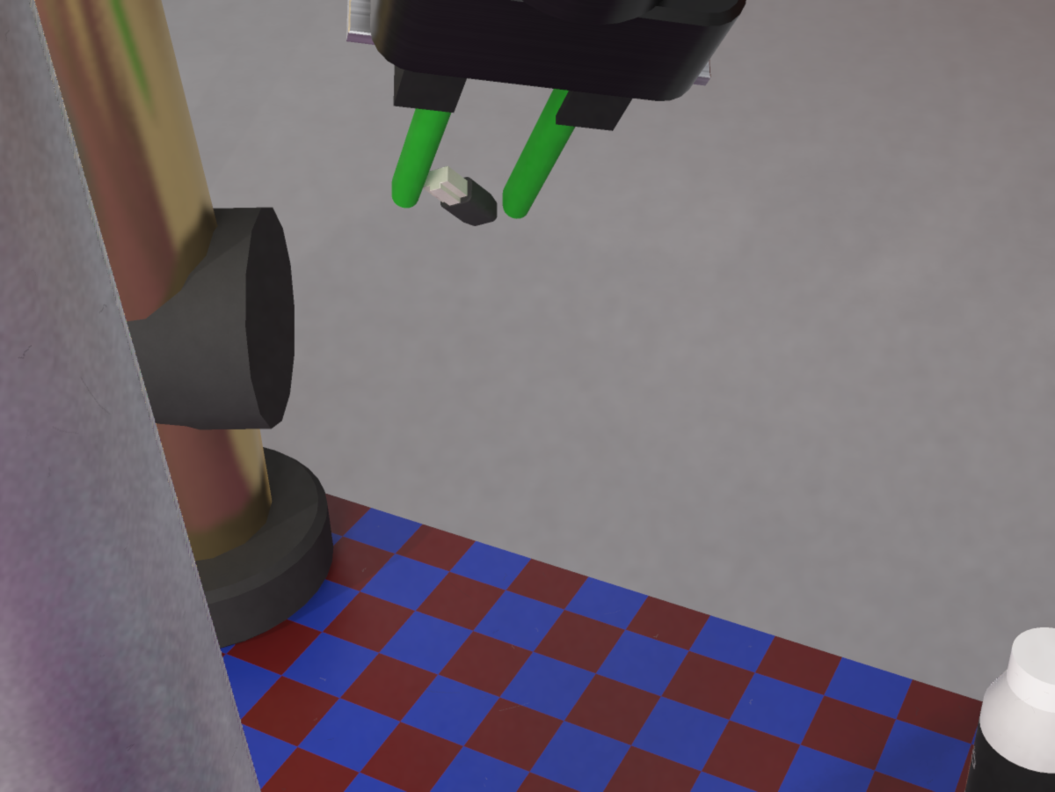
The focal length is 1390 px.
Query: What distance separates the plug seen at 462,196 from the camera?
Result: around 0.55 metres
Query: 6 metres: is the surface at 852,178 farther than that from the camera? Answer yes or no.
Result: no
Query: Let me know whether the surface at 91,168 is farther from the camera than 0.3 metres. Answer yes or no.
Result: yes
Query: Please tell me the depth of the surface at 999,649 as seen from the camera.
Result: around 1.62 metres
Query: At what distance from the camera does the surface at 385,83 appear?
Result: around 3.26 metres
